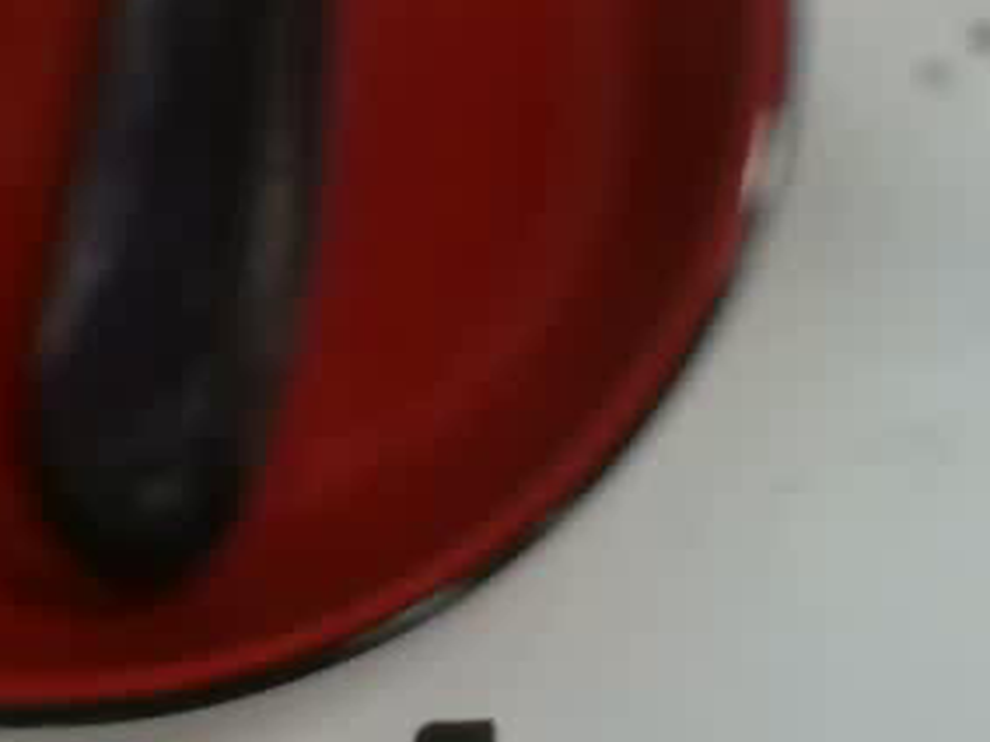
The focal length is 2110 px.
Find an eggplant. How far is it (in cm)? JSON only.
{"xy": [169, 306], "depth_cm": 34.1}
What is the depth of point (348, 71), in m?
0.375
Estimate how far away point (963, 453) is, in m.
0.365
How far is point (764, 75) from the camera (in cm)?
34.4
